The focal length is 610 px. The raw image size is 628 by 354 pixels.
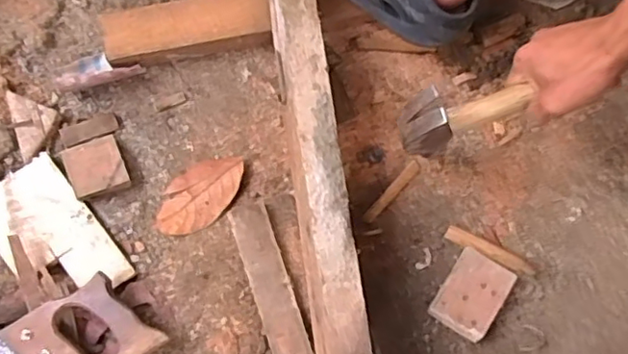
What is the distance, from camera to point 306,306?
1.951 feet

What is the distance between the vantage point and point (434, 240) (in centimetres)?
66.5

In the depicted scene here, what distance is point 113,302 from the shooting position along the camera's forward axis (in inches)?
23.18

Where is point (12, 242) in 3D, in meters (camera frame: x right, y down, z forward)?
(-0.309, 0.067, 0.608)

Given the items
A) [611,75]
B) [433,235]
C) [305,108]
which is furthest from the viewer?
[433,235]

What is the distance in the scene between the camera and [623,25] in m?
0.486

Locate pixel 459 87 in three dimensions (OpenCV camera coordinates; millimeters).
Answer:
(165, -103, 720)

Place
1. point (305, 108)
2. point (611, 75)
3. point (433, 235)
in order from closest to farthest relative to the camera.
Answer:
1. point (611, 75)
2. point (305, 108)
3. point (433, 235)

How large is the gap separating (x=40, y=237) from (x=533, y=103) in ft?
1.675

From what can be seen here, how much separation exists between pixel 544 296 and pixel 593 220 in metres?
0.101

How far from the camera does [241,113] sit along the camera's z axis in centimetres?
69.8

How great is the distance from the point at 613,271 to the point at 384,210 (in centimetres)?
24.3

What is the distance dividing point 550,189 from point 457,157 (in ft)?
0.343

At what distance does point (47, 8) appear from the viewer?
0.725m

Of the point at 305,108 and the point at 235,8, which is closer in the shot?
the point at 305,108

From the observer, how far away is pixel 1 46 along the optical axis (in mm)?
711

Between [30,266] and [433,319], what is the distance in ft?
1.373

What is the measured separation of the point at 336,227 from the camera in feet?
1.839

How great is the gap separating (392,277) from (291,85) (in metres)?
0.227

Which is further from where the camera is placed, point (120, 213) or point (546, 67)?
point (120, 213)

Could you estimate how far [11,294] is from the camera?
632 millimetres

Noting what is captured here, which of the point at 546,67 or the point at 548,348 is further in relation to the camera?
the point at 548,348

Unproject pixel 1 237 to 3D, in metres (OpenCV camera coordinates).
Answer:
(-0.336, 0.065, 0.638)
